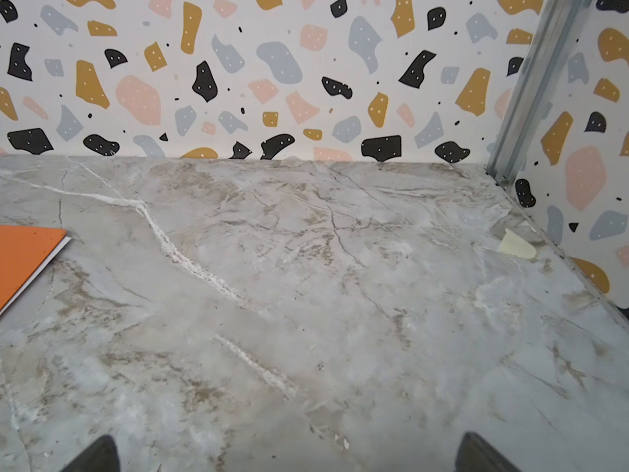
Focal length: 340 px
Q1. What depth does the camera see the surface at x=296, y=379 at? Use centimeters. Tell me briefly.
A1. Close to 21.0 cm.

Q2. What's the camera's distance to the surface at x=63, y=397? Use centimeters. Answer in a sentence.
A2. I'd estimate 18.7 cm.

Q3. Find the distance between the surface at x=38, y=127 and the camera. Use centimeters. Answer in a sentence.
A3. The surface at x=38, y=127 sits about 45.4 cm away.

